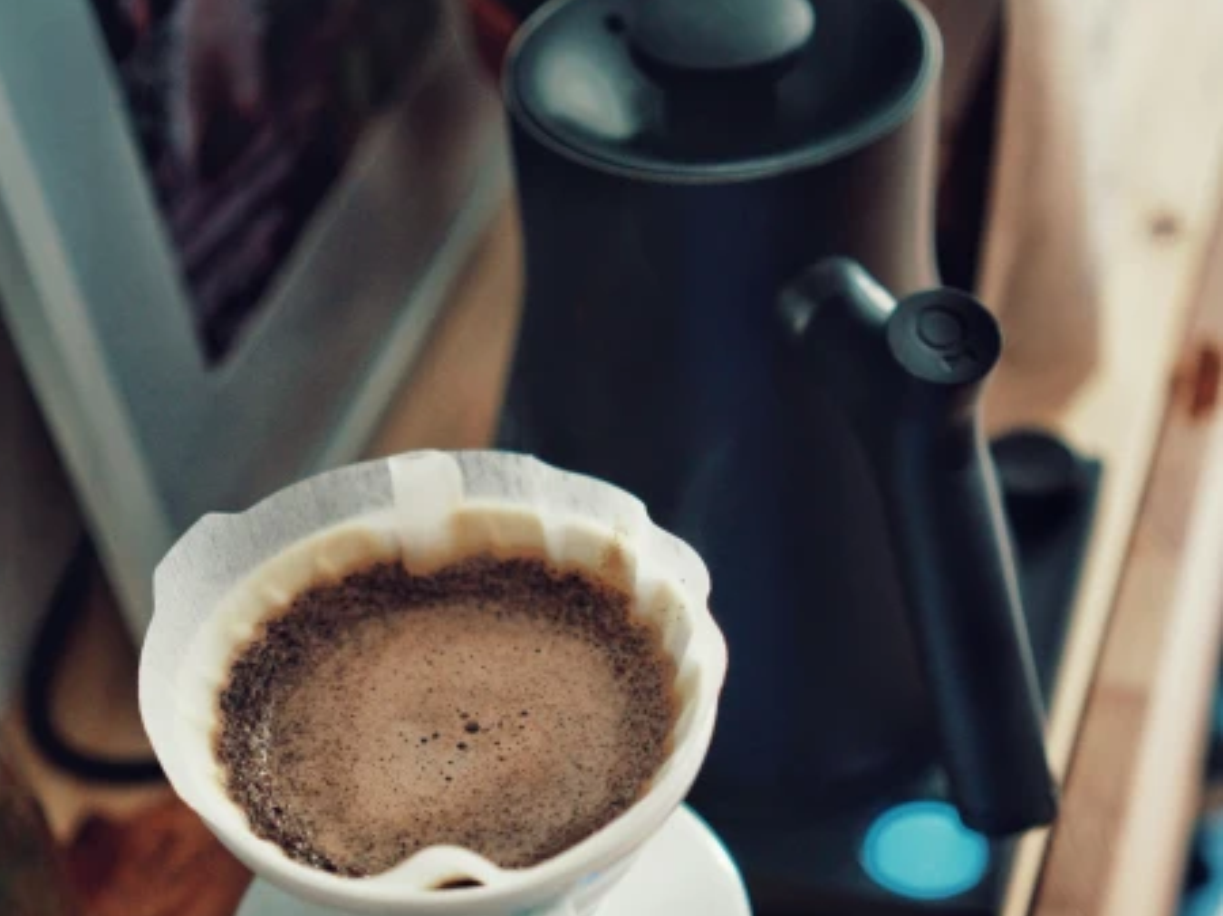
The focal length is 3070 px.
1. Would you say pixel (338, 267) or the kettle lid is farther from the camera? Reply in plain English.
Pixel (338, 267) is farther.
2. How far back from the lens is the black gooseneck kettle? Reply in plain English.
I'd estimate 69.0 centimeters.
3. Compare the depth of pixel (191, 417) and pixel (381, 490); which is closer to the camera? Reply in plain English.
The closer one is pixel (381, 490).
